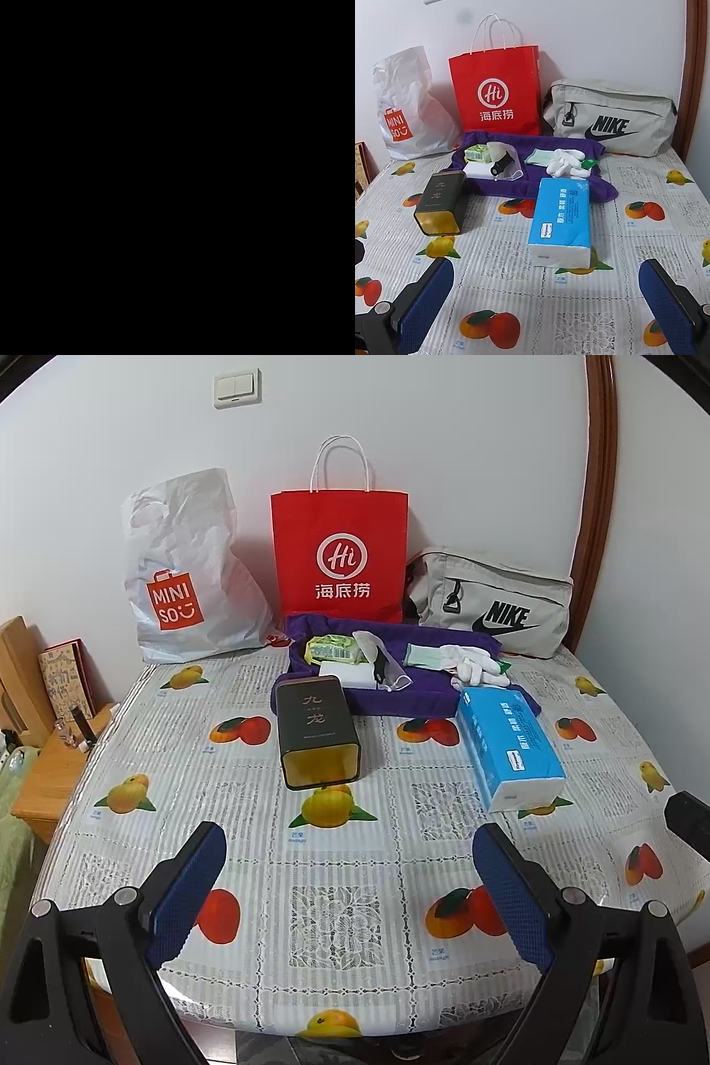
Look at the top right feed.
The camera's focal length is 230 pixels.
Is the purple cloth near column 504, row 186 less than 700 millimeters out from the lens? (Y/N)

Y

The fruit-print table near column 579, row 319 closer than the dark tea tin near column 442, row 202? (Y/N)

Y

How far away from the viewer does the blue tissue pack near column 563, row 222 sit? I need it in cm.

Roughly 32.8 centimeters.

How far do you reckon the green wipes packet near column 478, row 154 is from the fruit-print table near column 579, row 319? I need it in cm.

Somewhere around 40.6 centimeters.

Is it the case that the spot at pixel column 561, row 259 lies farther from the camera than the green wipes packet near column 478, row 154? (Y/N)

N

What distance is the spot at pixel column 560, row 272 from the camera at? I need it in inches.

Roughly 12.7 inches.

